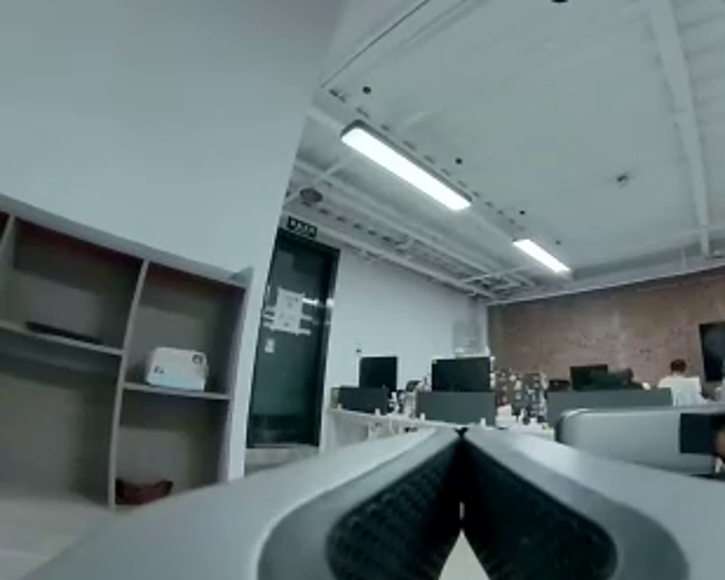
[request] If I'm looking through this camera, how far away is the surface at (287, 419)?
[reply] From the lens, the surface at (287, 419) is about 4.05 metres away.
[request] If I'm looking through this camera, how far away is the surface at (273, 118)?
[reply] From the lens, the surface at (273, 118) is about 1.25 metres away.
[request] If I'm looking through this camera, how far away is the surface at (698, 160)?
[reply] From the lens, the surface at (698, 160) is about 1.90 metres away.
